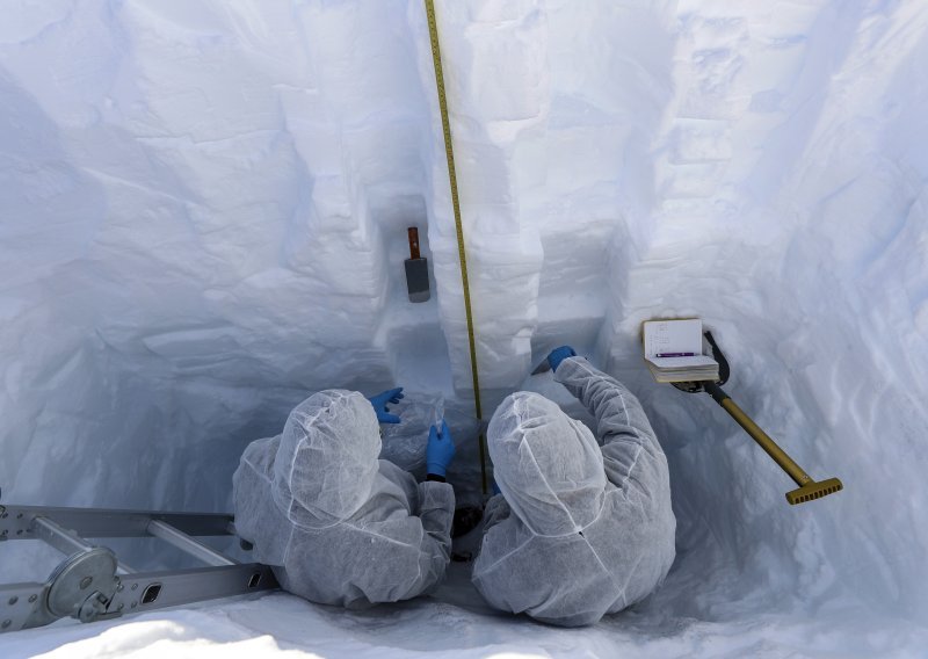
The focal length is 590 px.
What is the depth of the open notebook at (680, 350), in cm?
234.0
